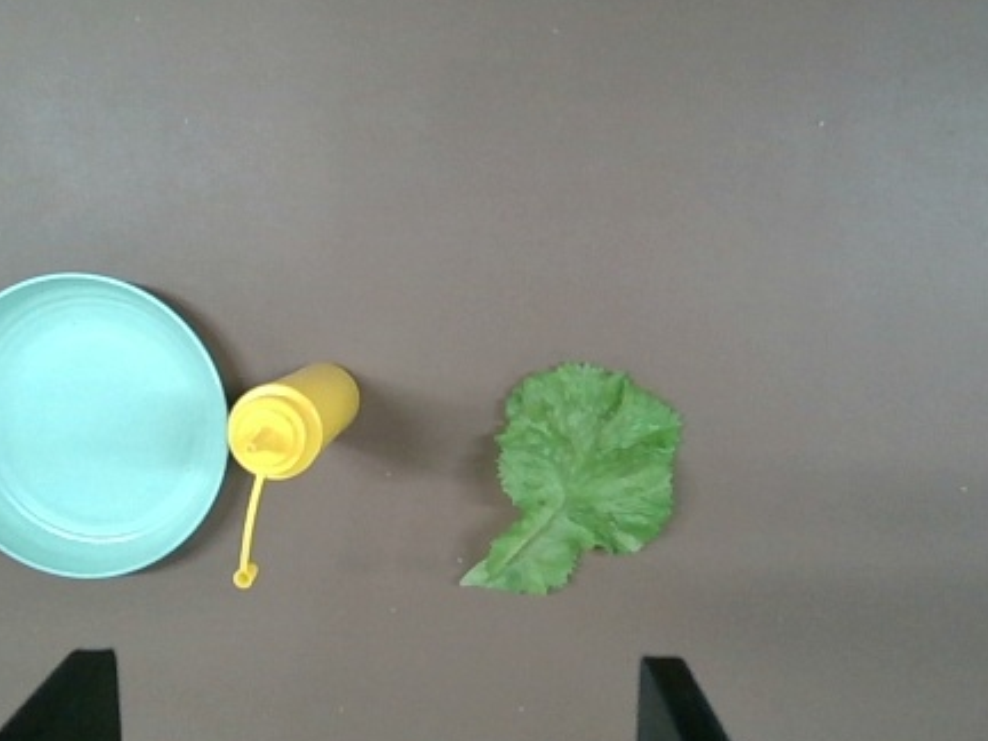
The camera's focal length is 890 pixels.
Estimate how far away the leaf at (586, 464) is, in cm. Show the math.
Physical size ≈ 14.0 cm
Edge pixels: (557, 586), (609, 372)
Size in the image = sqrt((609 - 557)^2 + (586 - 372)^2) = 220 px
Distance = focal length * physical size / size in the image = 890 * 14.0 / 220 = 56.6 cm
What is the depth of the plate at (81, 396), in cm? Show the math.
Physical size ≈ 19.6 cm
Edge pixels: (80, 275), (80, 577)
Size in the image = 577 - 275 = 302 px
Distance = focal length * physical size / size in the image = 890 * 19.6 / 302 = 57.8 cm
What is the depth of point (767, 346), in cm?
55.2
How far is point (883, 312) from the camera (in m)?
0.544
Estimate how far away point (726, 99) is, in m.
0.540
